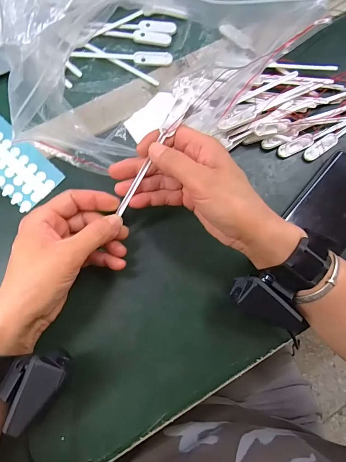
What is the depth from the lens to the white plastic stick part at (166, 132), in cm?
27.7
